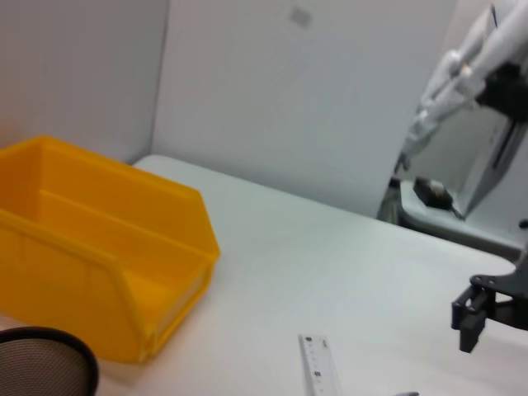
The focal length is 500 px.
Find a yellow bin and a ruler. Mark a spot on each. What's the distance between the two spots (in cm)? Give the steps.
Yellow bin: pixel (99, 264), depth ≈ 37.9 cm
Ruler: pixel (320, 366), depth ≈ 47.6 cm
Gap across the image ≈ 20.8 cm
Depth gap = 47.6 − 37.9 = 9.7 cm
Straight-line distance = √(gap across the image² + depth gap²) = √(20.8² + 9.7²) = 23.0 cm
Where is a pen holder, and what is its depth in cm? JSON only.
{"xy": [41, 363], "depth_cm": 32.8}
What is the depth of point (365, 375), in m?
0.485
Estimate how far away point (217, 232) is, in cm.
66.1
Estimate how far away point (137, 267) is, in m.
0.534
